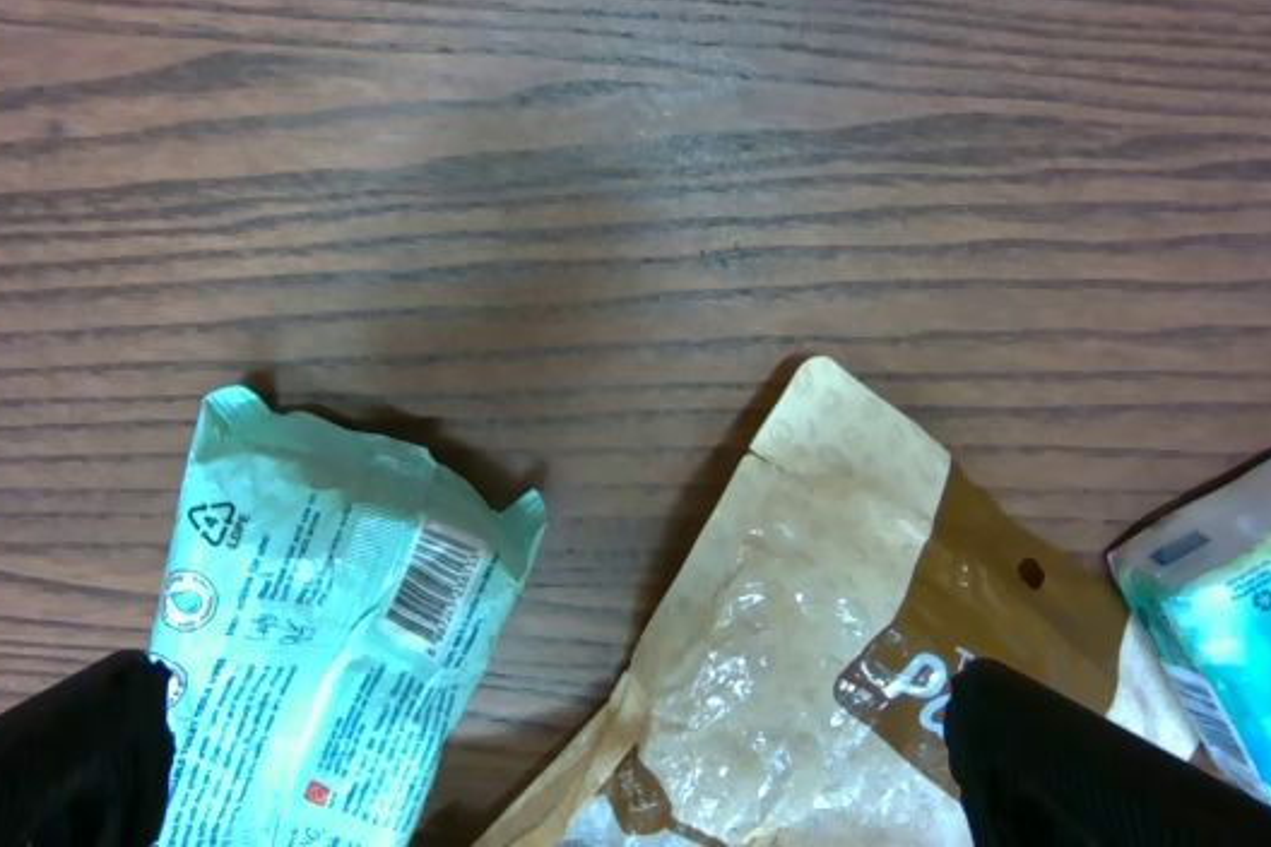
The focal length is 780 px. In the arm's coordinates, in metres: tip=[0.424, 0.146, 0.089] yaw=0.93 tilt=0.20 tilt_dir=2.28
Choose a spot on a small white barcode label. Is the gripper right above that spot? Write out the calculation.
Small white barcode label: at (451, 554)
Where the gripper would land: (559, 467)
Gap right in the picture ≈ -0.023 m
Gap up in the picture ≈ -0.014 m
Picture right, in the arm's axes = (cos(yaw), sin(yaw)) = (cos(0.93), sin(0.93)) = (0.598, 0.802)
Picture up, in the arm's axes = (-sin(yaw), cos(yaw)) = (-0.802, 0.598)
Move = gap right × picture right + gap up × picture up = -0.023 × (0.598, 0.802) + (-0.014) × (-0.802, 0.598) = (-0.003, -0.027) m
New position = tip + move = (0.424, 0.146) + (-0.003, -0.027) = (0.421, 0.119) m
Length of the move = √((-0.003)² + (-0.027)²) = 0.027 m
Lined up (within 0.02 m)? 0.027 ≥ 0.02, so no
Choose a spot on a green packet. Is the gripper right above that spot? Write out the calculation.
Green packet: at (350, 566)
Where the gripper would land: (559, 467)
Gap right in the picture ≈ -0.045 m
Gap up in the picture ≈ -0.015 m
Picture right, in the arm's axes = (cos(yaw), sin(yaw)) = (cos(0.93), sin(0.93)) = (0.598, 0.802)
Picture up, in the arm's axes = (-sin(yaw), cos(yaw)) = (-0.802, 0.598)
Move = gap right × picture right + gap up × picture up = -0.045 × (0.598, 0.802) + (-0.015) × (-0.802, 0.598) = (-0.015, -0.045) m
New position = tip + move = (0.424, 0.146) + (-0.015, -0.045) = (0.409, 0.101) m
Length of the move = √((-0.015)² + (-0.045)²) = 0.047 m
Lined up (within 0.02 m)? 0.047 ≥ 0.02, so no
